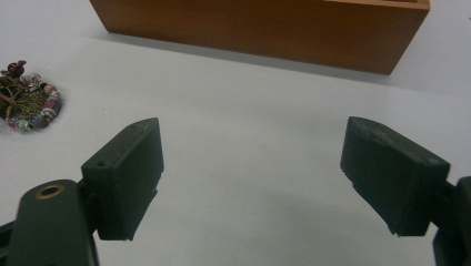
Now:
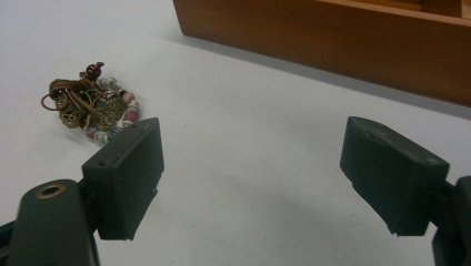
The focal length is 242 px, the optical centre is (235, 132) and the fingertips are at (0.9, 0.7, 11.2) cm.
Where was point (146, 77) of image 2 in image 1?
[70, 71]
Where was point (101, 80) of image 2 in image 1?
[25, 77]
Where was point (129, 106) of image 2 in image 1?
[49, 96]
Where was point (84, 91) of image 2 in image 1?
[4, 86]
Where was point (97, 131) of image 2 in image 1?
[18, 120]
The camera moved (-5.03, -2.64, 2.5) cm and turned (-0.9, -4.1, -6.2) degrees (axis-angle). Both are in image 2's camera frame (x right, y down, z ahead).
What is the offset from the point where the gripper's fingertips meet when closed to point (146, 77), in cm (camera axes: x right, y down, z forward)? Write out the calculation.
In image 1: (70, 71)
Lens distortion: small
With the camera's turn undone = (70, 71) rotated by (0.9, 4.1, 6.2) degrees = (101, 54)
Shift in x = 101 - 146 = -45 px
Pixels from centre = 101 - 235 = -134 px
Depth = (focal length * move right - pixels from centre * move ahead) / shift = (242 * (-5.03) - (-134) * 2.5) / (-45) = (-1217.26 - (-335)) / (-45) = -882.26 / (-45) = 19.6 cm
Right of the camera = (x - centre x) * depth / focal length = (146 - 235) * 19.6 / 242 = -7.2 cm
Down from the camera = (y - centre y) * depth / focal length = (77 - 132) * 19.6 / 242 = -4.5 cm
From the fingertips = (right, down, depth) - fingertips = (-7.2, -4.5, 19.6) - (0.9, 0.7, 11.2) = (-8.1, -5.2, 8.4) cm
Between the fingers? no
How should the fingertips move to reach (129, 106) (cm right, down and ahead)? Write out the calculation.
In image 1: (49, 96)
Lens distortion: small
With the camera's turn undone = (49, 96) rotated by (0.9, 4.1, 6.2) degrees = (79, 76)
Shift in x = 79 - 129 = -50 px
Pixels from centre = 79 - 235 = -156 px
Depth = (focal length * move right - pixels from centre * move ahead) / shift = (242 * (-5.03) - (-156) * 2.5) / (-50) = (-1217.26 - (-390)) / (-50) = -827.26 / (-50) = 16.5 cm
Right of the camera = (x - centre x) * depth / focal length = (129 - 235) * 16.5 / 242 = -7.2 cm
Down from the camera = (y - centre y) * depth / focal length = (106 - 132) * 16.5 / 242 = -1.8 cm
From the fingertips = (right, down, depth) - fingertips = (-7.2, -1.8, 16.5) - (0.9, 0.7, 11.2) = (-8.1, -2.5, 5.3) cm
Between the fingers? no
